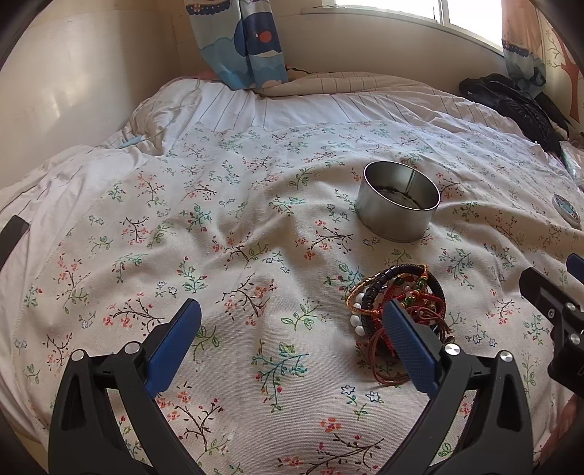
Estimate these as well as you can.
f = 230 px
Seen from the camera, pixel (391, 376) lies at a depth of 13.0 cm.
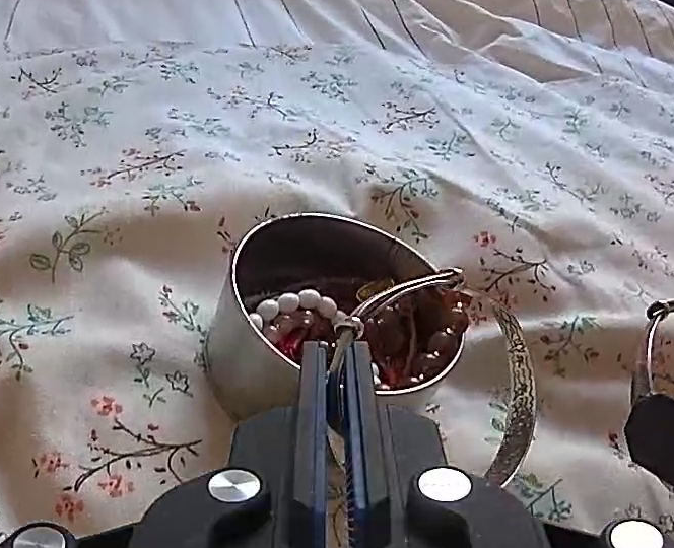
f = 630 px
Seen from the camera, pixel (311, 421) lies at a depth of 9.9 cm.
